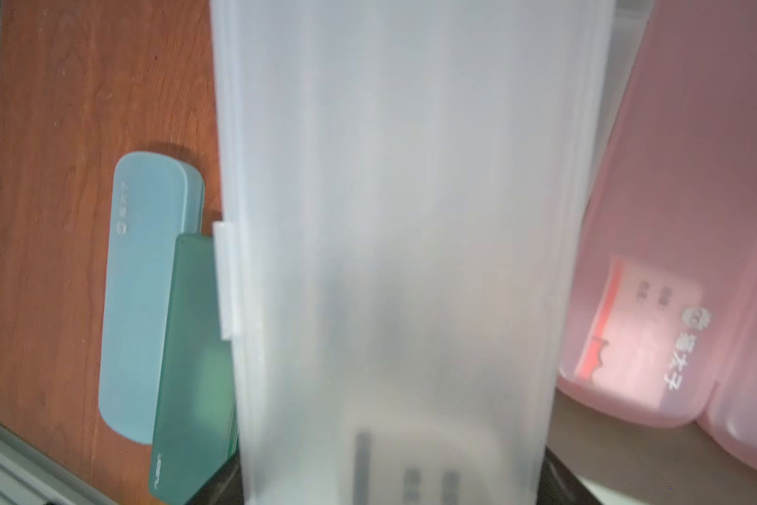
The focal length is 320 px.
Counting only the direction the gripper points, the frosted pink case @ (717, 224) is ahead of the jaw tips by 8.0 centimeters.
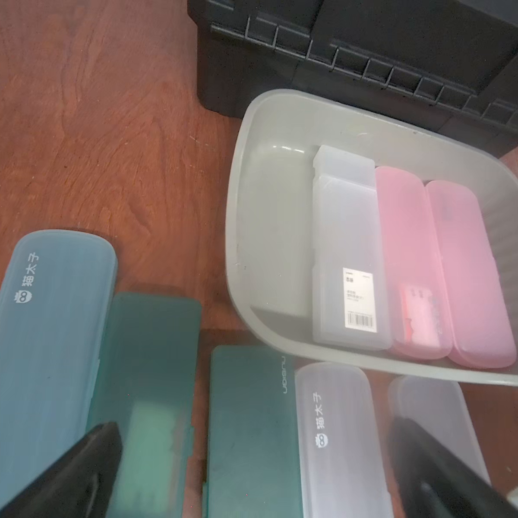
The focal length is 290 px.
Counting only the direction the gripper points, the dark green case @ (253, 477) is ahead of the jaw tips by 5.8 centimeters.
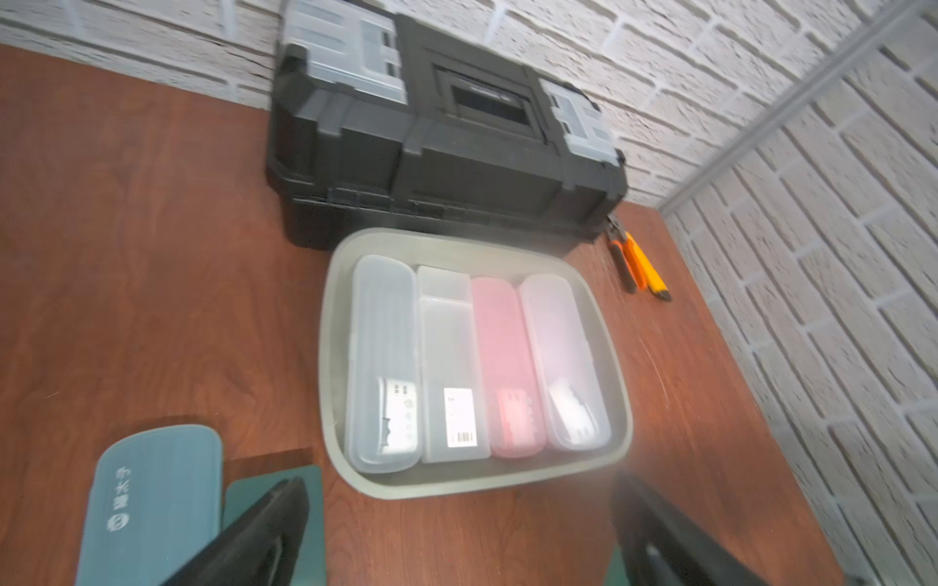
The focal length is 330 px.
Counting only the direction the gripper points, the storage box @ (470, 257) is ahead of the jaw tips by 35.4 centimeters.
